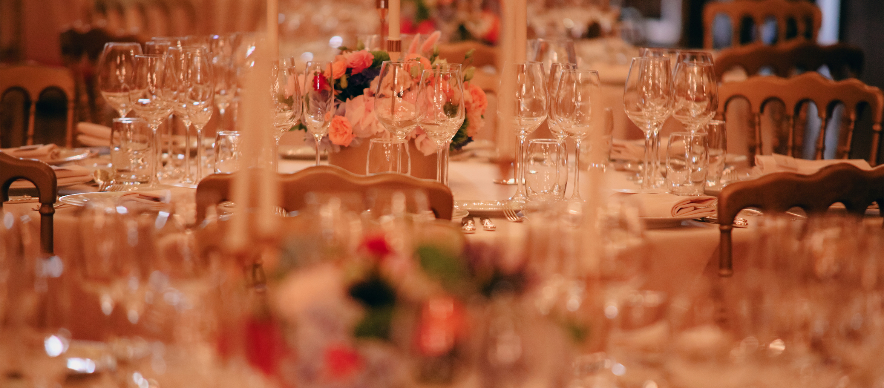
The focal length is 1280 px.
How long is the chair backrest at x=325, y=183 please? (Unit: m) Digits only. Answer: 0.37
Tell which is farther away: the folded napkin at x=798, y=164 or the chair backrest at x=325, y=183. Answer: folded napkin
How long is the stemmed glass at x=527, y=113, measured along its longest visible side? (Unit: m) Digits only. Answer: 0.25
